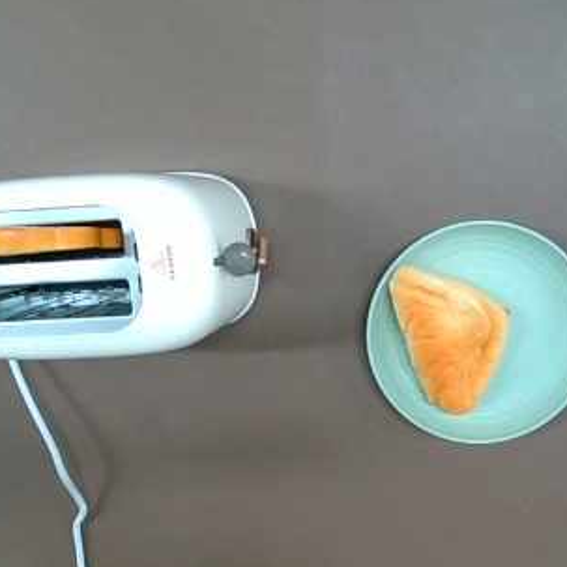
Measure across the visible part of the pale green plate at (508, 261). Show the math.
Actual size: about 19.9 cm
Edges: (481, 221), (481, 442)
Size in the image = 442 - 221 = 221 px
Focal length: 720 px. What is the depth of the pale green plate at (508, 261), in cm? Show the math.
Distance from the camera = focal length * actual size / size in the image = 720 * 19.9 / 221 = 64.8 cm
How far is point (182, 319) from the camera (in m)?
0.52
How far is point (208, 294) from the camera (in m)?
0.52
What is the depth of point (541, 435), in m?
0.67
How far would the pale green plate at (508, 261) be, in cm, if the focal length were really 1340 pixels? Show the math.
Distance from the camera = focal length * actual size / size in the image = 1340 * 19.9 / 221 = 120.7 cm
